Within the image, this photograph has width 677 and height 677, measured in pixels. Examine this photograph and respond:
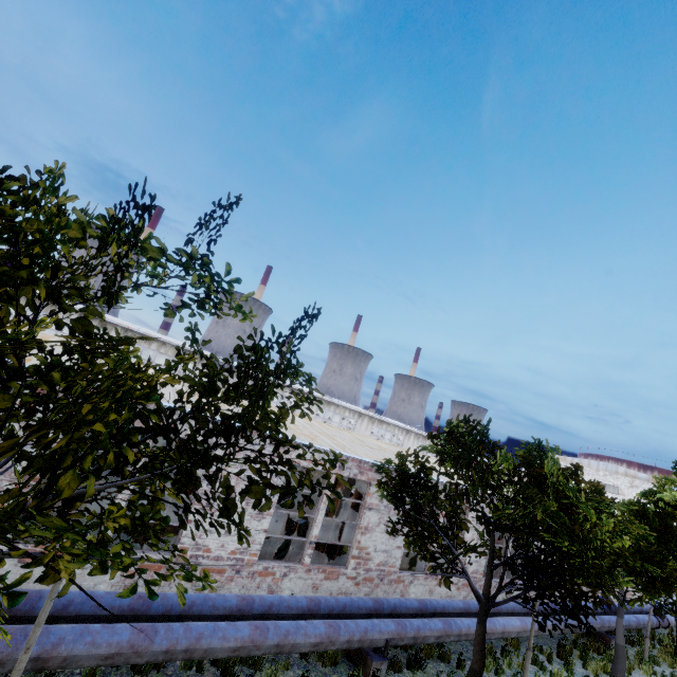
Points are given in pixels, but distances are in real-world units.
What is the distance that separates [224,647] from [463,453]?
283 inches

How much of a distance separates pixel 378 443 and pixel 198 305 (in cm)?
1607

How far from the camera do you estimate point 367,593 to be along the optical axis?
42.2 feet

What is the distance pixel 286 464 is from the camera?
13.3ft

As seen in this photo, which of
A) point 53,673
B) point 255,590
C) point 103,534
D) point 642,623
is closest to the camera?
point 103,534

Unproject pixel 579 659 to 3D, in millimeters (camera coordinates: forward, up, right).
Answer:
(13992, -13271, 9948)

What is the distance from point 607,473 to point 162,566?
2276 inches

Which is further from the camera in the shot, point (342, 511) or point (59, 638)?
point (342, 511)

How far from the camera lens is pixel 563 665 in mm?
13039

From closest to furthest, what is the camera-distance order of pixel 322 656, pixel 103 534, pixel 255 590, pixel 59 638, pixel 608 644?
1. pixel 103 534
2. pixel 59 638
3. pixel 322 656
4. pixel 255 590
5. pixel 608 644

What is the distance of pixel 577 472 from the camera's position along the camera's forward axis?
8.54 m

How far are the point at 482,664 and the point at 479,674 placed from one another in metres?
0.22

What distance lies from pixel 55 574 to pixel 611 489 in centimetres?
8967

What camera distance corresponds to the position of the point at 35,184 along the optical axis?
5.04m

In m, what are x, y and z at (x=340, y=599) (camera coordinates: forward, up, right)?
(9.86, -7.59, 0.05)

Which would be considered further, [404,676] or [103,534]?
[404,676]

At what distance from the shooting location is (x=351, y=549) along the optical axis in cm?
1270

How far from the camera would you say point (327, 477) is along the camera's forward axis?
3.57 meters

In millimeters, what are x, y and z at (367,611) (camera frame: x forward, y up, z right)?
(10070, -8135, 865)

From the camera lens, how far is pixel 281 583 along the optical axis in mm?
11125

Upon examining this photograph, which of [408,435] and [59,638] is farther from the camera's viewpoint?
[408,435]

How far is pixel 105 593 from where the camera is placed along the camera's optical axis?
700cm

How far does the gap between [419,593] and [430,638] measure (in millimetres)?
4778
